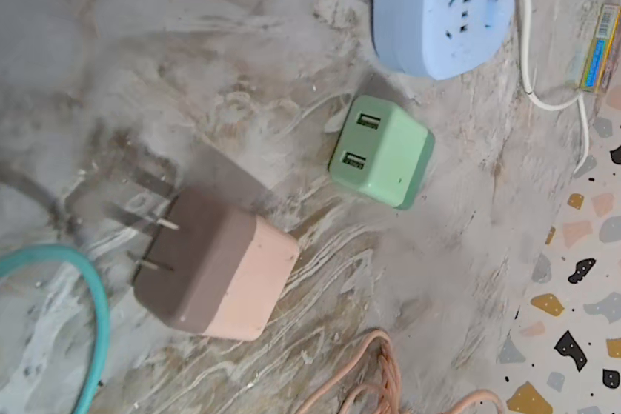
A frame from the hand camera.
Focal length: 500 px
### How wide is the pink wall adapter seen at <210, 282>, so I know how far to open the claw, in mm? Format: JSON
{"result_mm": 48}

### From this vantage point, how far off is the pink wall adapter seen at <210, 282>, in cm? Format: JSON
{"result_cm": 15.6}

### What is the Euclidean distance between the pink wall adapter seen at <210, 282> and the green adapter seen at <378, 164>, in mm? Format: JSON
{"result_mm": 92}

